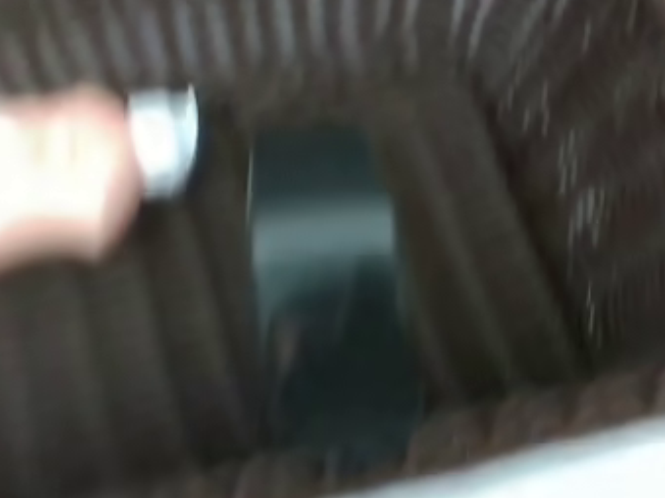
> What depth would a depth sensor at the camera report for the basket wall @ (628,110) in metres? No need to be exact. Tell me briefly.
Roughly 0.38 m.
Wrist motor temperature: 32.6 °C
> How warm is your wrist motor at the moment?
32.6 °C
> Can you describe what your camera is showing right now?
It's a blurry view into a dark brown, ribbed container that looks like a basket, with a dark shiny object inside and a pale, white-tipped shape at the left.
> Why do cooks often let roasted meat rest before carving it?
Resting helps the meat keep its juices when it is cut.
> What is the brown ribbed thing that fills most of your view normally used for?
Holding or storing things
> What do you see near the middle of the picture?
A dark, glossy, roughly rectangular object
